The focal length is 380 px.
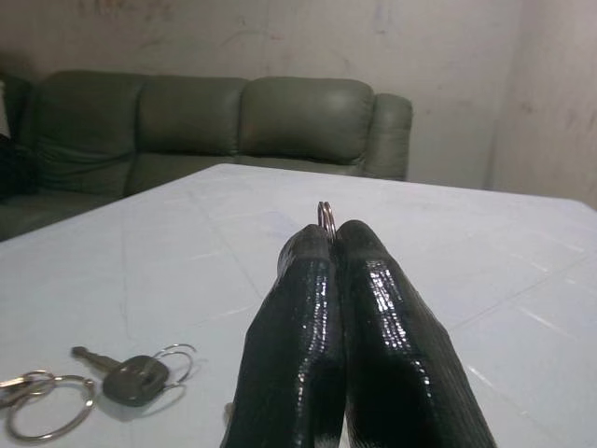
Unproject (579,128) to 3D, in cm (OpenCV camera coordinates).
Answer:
(67.5, -21.7, 90.0)

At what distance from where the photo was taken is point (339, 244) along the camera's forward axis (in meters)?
0.086

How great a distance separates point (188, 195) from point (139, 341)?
0.388 m

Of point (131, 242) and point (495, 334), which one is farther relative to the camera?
point (131, 242)

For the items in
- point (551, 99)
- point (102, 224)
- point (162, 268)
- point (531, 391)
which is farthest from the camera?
point (551, 99)

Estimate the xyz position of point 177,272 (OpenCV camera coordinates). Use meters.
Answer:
(-0.118, 0.052, 0.368)

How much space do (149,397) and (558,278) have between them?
1.360 feet

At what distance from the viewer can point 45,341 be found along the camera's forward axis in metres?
0.260

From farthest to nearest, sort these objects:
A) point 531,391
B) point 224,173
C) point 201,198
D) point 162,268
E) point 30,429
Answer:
point 224,173
point 201,198
point 162,268
point 531,391
point 30,429

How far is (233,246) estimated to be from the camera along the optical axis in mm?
432

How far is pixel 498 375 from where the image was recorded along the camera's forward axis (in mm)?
256

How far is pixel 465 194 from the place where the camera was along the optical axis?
2.611 ft

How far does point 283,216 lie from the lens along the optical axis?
0.543 meters

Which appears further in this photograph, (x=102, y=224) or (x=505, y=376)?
(x=102, y=224)

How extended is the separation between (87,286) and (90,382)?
13.0cm

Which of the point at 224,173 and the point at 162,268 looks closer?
the point at 162,268

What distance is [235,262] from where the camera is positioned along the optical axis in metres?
0.396

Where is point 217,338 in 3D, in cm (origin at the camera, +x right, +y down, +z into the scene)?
(-5.9, 8.7, 27.4)

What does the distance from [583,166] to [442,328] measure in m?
1.031

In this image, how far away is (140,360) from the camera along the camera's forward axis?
233 mm

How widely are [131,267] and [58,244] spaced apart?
0.361 feet

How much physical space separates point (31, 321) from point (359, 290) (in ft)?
1.002

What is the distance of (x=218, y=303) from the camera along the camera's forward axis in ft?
1.046
